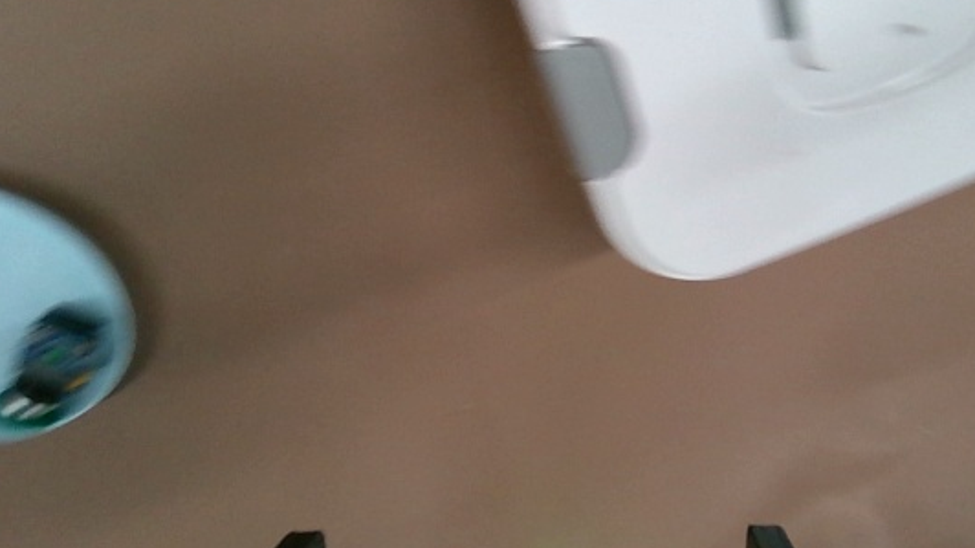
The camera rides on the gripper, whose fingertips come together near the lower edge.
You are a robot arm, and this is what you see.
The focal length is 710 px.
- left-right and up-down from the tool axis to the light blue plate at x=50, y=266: Left by 33.5 cm, up by 4.1 cm
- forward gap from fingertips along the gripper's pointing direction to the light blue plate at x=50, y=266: 29.2 cm
